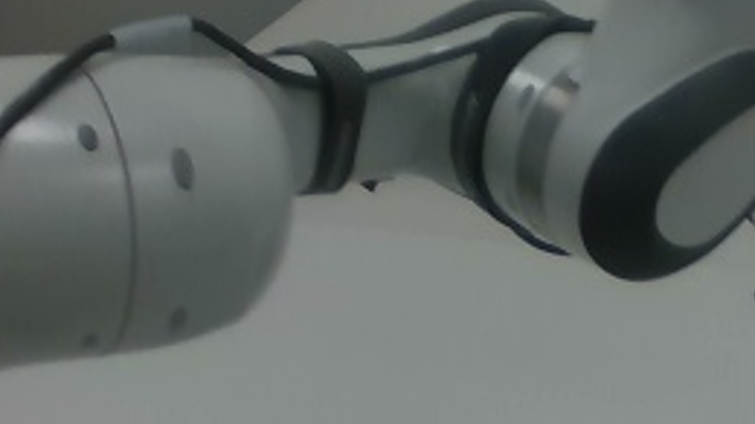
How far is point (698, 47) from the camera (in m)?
0.737
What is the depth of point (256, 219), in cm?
62.6
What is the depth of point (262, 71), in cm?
72.4
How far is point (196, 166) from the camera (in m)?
0.607
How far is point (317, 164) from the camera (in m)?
0.773
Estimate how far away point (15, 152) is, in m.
0.577
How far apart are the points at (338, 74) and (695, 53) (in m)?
0.155
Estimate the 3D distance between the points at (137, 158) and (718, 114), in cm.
25.7
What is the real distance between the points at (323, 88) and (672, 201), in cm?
15.8
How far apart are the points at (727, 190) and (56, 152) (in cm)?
29.8
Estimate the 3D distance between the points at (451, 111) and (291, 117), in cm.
8.7
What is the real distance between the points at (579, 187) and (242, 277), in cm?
17.0
